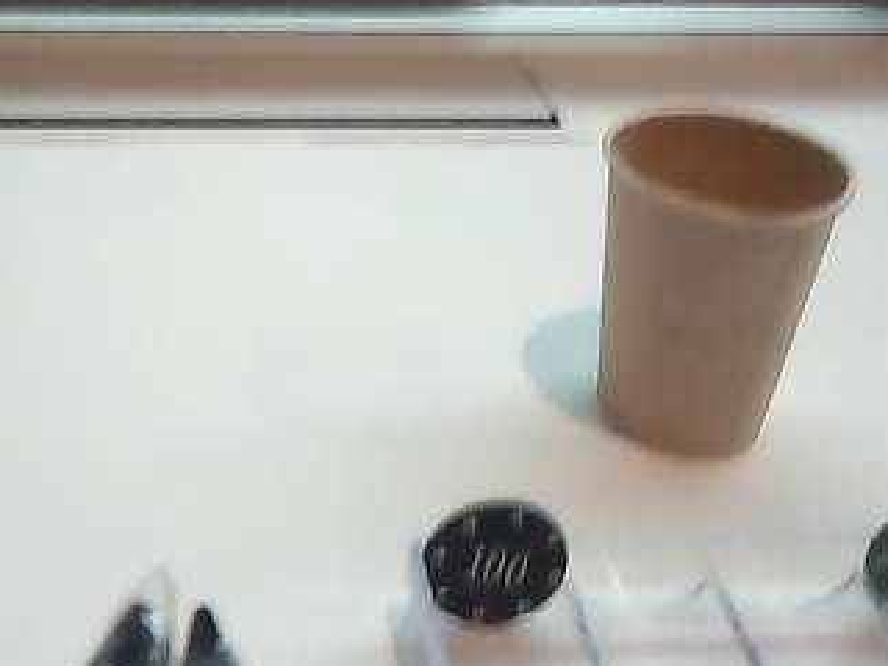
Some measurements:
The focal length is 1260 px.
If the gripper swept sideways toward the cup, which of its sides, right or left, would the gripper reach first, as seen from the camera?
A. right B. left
B. left
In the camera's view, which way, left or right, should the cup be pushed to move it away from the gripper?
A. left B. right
B. right
